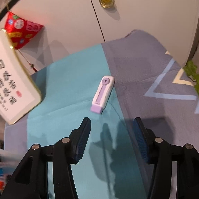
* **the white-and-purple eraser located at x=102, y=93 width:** 2.6 centimetres
